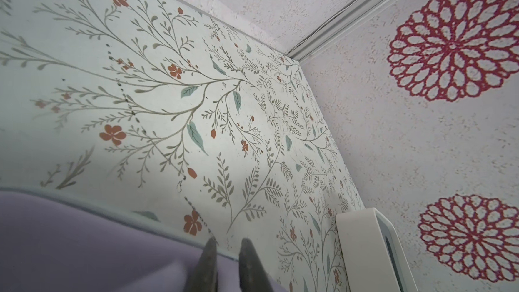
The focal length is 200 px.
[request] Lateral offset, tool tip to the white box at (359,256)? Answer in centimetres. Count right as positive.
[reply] 18.3
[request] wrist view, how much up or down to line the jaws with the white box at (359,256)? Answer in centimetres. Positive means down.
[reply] 18.4
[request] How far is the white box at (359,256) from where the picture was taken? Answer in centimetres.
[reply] 28.5
